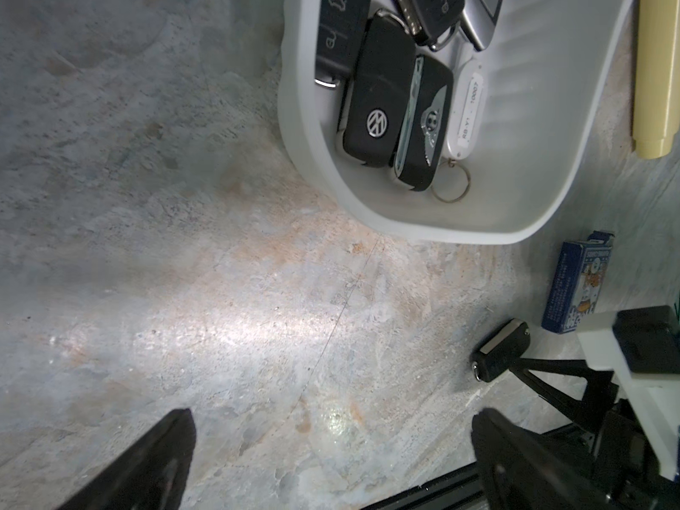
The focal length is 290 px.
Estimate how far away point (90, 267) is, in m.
0.125
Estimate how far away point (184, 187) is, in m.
0.133
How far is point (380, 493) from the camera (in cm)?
25.5
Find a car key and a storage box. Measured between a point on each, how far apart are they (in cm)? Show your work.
Car key: at (504, 346), depth ≈ 26.0 cm
Storage box: at (584, 256), depth ≈ 27.7 cm
Offset across the image ≈ 11.7 cm
Depth offset = 27.7 − 26.0 = 1.7 cm
Total distance = √(offset across the image² + depth offset²) = √(11.7² + 1.7²) = 11.8 cm
